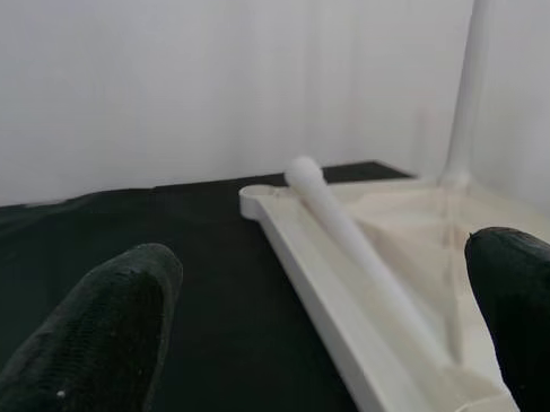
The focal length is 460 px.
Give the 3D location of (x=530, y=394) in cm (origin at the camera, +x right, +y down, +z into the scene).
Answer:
(4.3, 3.2, 7.5)

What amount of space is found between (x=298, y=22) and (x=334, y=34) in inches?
2.90

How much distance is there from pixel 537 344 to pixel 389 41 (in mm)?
844

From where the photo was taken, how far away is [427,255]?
0.468 metres

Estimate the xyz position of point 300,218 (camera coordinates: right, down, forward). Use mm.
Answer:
(29, 14, 516)

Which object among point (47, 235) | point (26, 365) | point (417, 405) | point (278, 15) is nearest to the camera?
point (26, 365)

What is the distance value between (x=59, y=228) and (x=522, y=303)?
0.528 m

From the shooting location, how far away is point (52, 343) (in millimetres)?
65

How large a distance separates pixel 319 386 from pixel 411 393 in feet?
0.213

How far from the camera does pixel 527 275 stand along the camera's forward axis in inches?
3.02

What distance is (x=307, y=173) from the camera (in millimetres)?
573

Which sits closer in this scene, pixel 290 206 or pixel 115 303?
pixel 115 303

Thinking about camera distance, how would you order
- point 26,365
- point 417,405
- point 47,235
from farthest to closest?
point 47,235 > point 417,405 > point 26,365

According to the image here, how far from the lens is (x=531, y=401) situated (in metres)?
0.075

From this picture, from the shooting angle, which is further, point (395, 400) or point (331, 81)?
point (331, 81)

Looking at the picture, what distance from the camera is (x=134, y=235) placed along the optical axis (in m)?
0.512

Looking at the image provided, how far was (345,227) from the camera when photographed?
18.67 inches

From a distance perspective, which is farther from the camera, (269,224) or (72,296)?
(269,224)

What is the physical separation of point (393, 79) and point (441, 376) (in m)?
0.679

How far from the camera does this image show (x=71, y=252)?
478 millimetres

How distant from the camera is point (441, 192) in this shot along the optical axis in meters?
0.605

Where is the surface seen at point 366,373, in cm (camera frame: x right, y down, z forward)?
(6.2, 11.3, 30.6)

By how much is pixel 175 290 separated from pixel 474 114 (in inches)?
25.54
